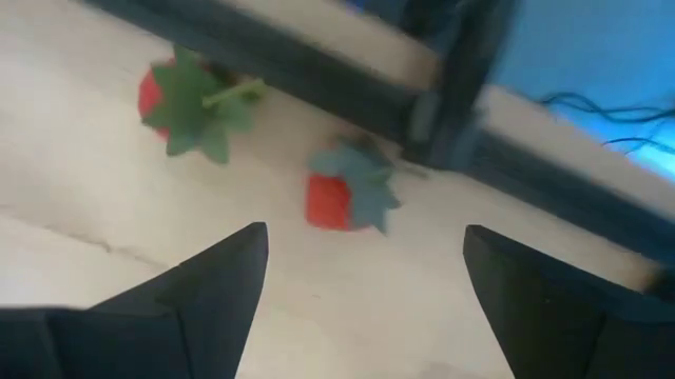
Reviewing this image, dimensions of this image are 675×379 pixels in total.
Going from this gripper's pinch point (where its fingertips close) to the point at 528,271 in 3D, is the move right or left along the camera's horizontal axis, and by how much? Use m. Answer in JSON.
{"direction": "right", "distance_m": 0.033}

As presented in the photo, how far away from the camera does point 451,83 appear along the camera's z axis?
11.6cm

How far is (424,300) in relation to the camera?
166 mm

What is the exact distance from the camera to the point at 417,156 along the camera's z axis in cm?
12.6

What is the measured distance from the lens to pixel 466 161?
0.129 metres

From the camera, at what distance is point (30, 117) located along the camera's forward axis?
0.448ft

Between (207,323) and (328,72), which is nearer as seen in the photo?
(207,323)

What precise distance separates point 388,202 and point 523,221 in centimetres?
6.4

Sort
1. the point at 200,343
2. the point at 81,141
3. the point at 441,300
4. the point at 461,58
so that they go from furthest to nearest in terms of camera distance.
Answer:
the point at 441,300
the point at 81,141
the point at 461,58
the point at 200,343

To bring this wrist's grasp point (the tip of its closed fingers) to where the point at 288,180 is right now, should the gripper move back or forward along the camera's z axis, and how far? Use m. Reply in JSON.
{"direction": "forward", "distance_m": 0.037}

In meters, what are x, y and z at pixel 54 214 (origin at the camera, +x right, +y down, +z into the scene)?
(-0.125, 0.012, 0.149)

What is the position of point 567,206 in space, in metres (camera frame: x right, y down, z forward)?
(0.100, 0.008, 0.146)

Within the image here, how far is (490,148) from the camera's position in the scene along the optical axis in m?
0.135

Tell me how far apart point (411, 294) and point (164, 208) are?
0.397ft

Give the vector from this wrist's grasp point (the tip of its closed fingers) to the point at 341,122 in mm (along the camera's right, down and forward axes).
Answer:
(-9, -45, 28)

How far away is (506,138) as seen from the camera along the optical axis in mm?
137

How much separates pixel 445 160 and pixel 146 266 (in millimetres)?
140

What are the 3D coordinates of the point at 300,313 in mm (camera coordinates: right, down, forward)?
(-18, 61, 165)

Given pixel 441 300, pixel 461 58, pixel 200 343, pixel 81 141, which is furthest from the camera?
pixel 441 300

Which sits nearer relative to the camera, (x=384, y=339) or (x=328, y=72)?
(x=328, y=72)

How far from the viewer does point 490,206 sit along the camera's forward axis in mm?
149

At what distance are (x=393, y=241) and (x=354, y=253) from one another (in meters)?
0.019

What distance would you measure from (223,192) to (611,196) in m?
0.169

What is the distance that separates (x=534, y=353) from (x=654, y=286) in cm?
14.2

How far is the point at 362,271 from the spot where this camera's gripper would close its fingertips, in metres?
0.055

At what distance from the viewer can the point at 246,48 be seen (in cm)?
12.3

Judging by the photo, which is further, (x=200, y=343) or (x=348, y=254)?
(x=348, y=254)
